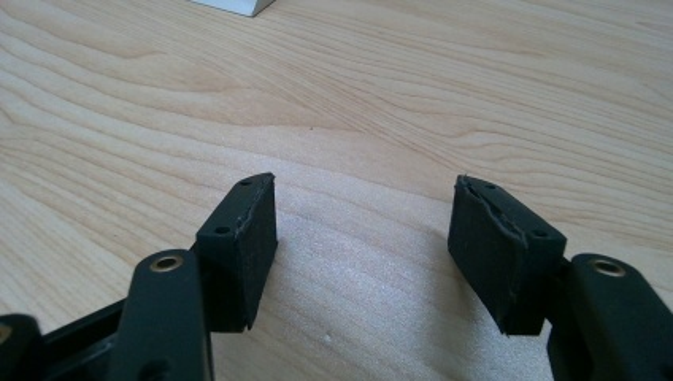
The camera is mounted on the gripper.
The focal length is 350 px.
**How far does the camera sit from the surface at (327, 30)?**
Relative to the camera, the surface at (327, 30) sits at a depth of 0.181 m.

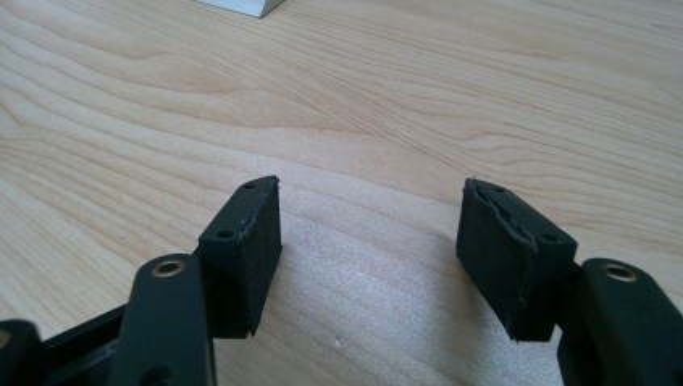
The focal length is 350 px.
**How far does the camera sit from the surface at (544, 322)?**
Relative to the camera, the surface at (544, 322) sits at a depth of 0.069 m.

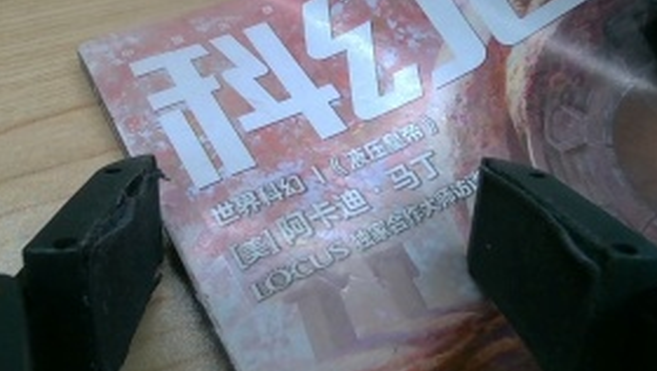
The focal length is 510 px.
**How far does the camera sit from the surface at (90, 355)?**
Relative to the camera, the surface at (90, 355) sits at a depth of 0.064 m.

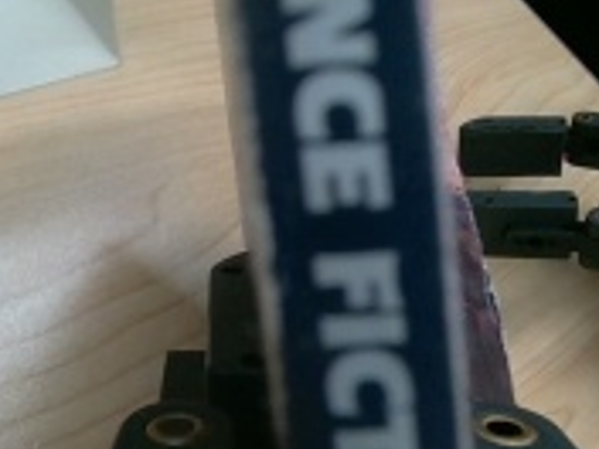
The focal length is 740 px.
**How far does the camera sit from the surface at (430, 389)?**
Relative to the camera, the surface at (430, 389) sits at a depth of 0.042 m.

